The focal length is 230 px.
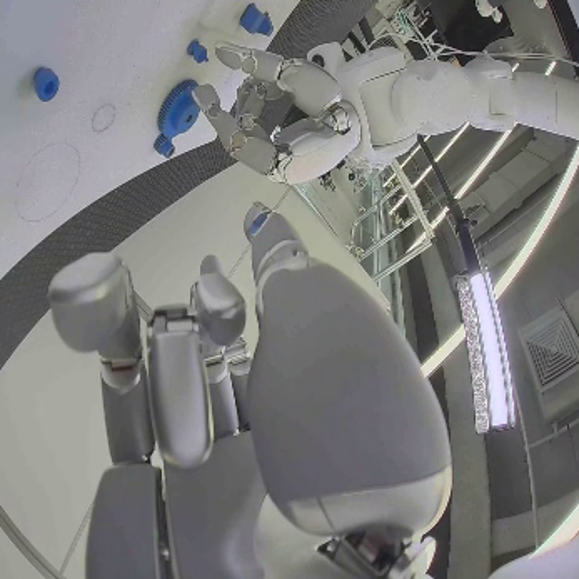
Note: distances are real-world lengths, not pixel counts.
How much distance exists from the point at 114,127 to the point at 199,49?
0.318ft

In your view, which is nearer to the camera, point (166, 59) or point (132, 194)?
point (166, 59)

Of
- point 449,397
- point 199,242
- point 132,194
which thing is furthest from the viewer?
point 449,397

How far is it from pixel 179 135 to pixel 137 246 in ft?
2.225

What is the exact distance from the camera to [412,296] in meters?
2.421

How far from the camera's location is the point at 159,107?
7.20 inches

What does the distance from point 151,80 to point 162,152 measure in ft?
0.300

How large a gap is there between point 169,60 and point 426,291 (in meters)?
2.708

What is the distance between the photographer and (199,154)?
1.188 ft

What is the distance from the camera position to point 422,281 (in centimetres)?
237.4

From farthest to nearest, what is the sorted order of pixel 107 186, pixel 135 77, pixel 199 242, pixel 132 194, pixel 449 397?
pixel 449 397 → pixel 199 242 → pixel 132 194 → pixel 107 186 → pixel 135 77

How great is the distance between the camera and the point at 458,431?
4.599ft

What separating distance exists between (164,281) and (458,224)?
41.80 inches

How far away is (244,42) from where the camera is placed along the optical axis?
0.676 feet

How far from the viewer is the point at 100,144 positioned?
14.2 centimetres

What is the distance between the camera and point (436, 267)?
228.8 centimetres

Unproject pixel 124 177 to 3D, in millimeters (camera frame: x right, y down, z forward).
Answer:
(-191, -106, 207)

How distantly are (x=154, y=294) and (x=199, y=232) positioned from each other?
0.924ft

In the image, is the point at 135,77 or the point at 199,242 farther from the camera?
the point at 199,242

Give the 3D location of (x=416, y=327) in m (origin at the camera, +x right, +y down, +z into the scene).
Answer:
(1.377, 0.328, 2.218)

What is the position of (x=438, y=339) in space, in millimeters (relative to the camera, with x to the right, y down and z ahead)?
(1476, 390, 1944)

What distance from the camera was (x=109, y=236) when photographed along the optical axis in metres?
0.253
